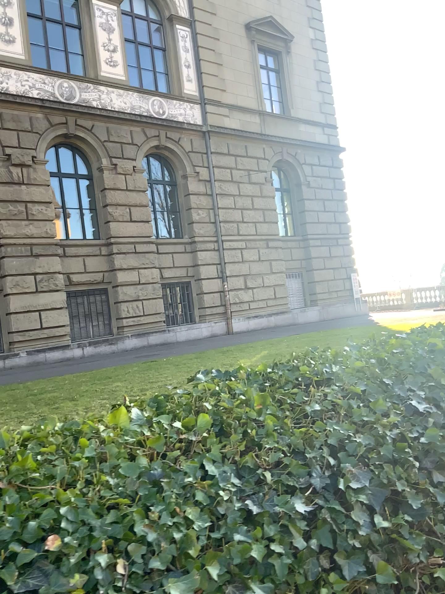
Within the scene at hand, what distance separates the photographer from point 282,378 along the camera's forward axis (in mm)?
1832

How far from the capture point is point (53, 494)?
1.09 meters

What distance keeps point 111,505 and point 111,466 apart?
0.45ft

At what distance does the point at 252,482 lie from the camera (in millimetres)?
1274

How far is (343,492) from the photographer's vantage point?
132cm

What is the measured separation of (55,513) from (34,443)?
0.30 m

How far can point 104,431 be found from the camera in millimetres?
1391

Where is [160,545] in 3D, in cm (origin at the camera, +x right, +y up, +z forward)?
(-13, -53, 102)

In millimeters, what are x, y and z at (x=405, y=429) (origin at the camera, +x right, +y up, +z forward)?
(592, -445, 1584)

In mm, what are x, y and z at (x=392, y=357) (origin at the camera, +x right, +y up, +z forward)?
(743, -291, 2150)

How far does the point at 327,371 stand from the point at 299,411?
14.7 inches

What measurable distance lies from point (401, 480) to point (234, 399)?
56 cm

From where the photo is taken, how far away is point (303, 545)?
1127 millimetres

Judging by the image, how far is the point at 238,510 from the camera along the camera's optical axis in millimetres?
1177

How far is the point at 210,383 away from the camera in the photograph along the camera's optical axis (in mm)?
1830

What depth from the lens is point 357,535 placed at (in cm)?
119

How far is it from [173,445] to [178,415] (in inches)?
6.0
